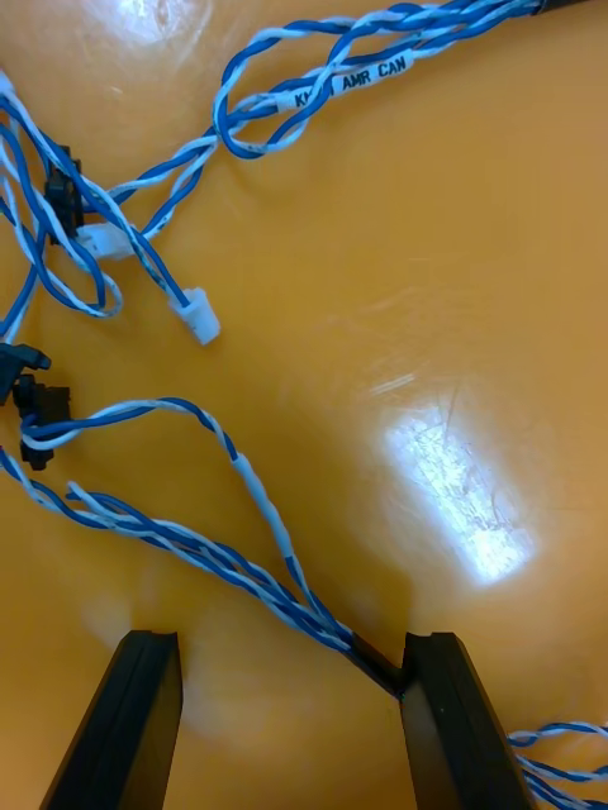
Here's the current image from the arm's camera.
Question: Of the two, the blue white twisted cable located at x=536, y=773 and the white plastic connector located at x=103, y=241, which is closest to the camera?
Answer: the white plastic connector

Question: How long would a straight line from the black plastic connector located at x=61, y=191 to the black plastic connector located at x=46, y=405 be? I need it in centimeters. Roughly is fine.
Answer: around 4 centimeters

